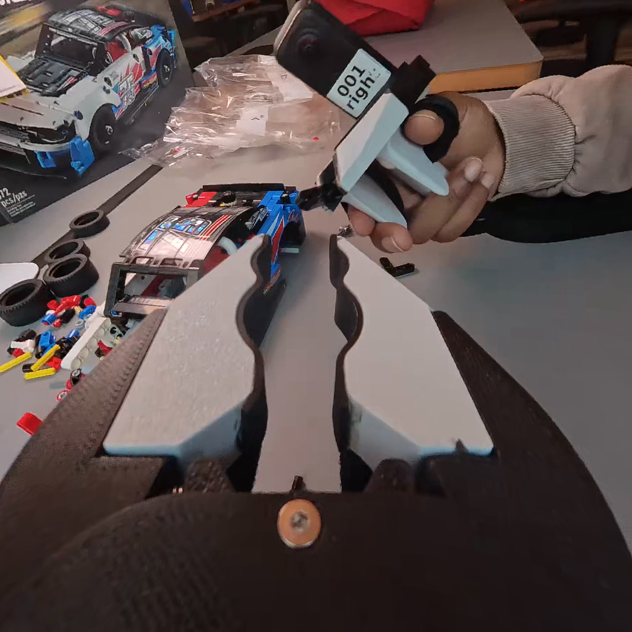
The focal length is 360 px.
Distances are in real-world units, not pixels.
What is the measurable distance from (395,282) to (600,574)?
7.0cm

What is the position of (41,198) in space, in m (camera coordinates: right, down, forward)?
(-0.397, -0.174, 0.492)

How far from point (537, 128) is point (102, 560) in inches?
13.07

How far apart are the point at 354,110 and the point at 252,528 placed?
0.287 meters

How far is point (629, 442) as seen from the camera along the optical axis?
19.4 cm

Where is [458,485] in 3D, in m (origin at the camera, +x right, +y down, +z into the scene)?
(0.022, 0.026, 0.063)

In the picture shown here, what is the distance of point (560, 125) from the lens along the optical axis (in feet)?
0.870

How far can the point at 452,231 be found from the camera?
242 mm

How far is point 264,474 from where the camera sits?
0.685ft

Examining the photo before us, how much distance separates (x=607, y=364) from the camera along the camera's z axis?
222 millimetres

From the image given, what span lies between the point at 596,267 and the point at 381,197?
17.8cm

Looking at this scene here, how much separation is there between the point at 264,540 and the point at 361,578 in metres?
0.013

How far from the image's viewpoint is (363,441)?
7.6 centimetres

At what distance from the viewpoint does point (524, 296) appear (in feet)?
0.868

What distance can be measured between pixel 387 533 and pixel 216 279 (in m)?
0.076

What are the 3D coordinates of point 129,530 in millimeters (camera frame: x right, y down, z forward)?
(-25, 28, 52)

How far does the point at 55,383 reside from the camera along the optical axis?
0.273 meters

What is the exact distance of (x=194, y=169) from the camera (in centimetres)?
50.8
